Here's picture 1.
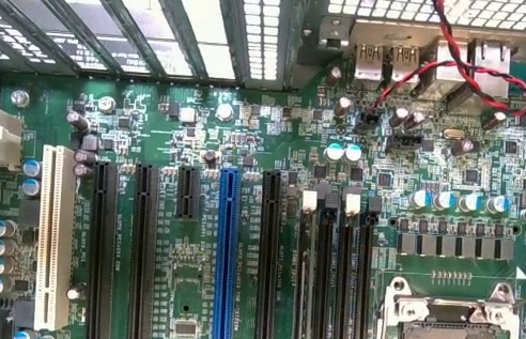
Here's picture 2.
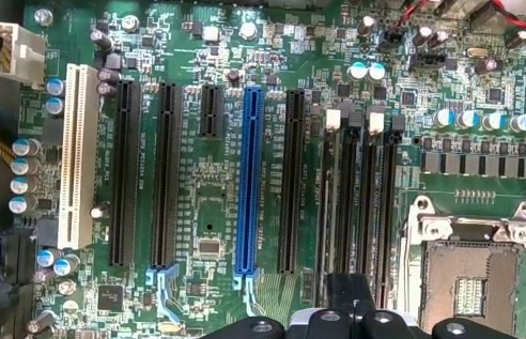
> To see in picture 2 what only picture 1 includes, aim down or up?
up
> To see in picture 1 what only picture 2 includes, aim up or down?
down
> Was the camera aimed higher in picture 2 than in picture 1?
no
